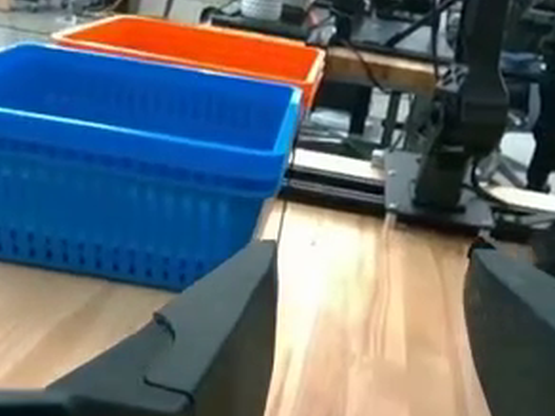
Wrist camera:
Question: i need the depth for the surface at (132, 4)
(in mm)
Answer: roughly 5446 millimeters

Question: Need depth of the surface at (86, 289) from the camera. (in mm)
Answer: roughly 260 millimeters

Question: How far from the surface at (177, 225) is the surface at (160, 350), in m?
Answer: roughly 0.181 meters

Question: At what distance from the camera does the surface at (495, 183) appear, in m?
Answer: roughly 0.800 meters

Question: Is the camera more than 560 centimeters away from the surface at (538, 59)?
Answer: no

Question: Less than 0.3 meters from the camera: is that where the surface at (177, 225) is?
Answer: yes

